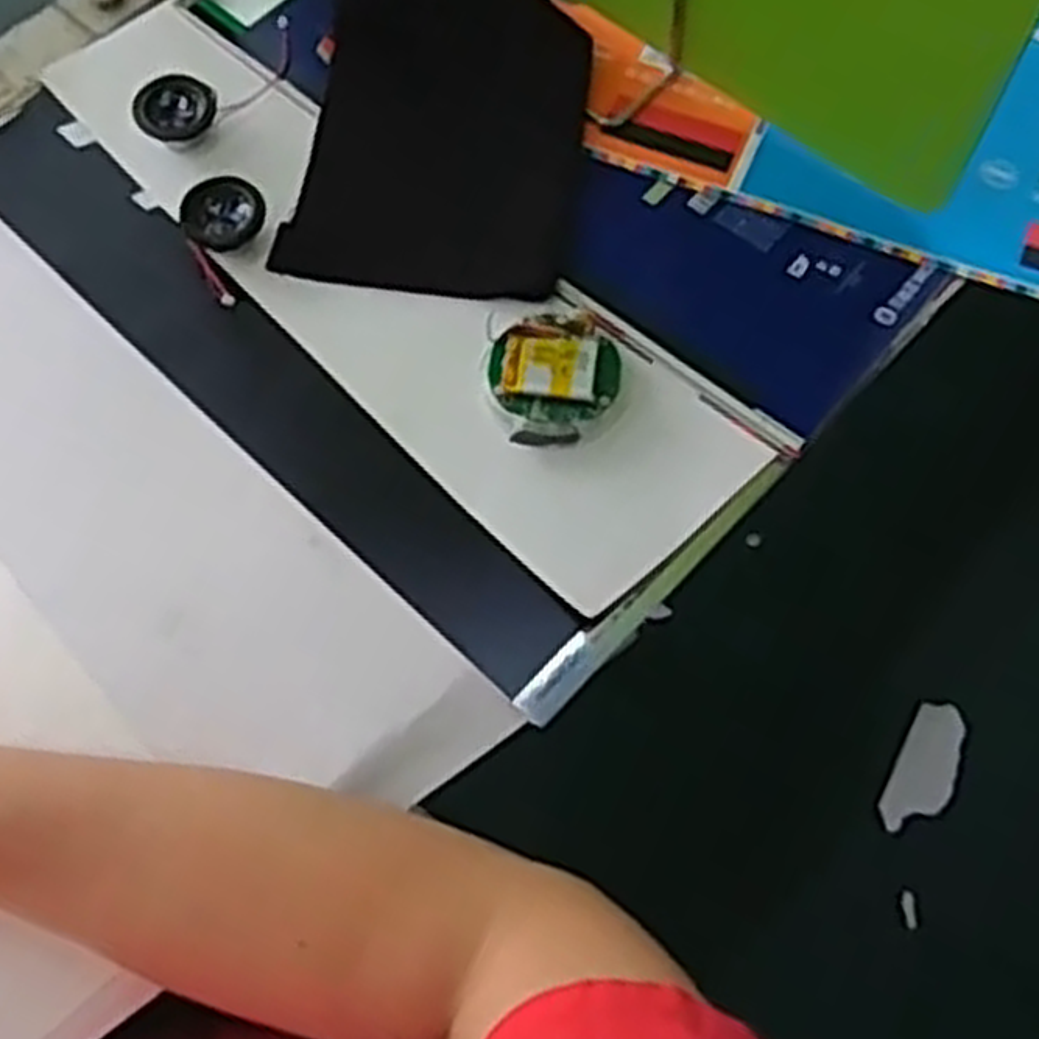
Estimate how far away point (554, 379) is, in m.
0.490
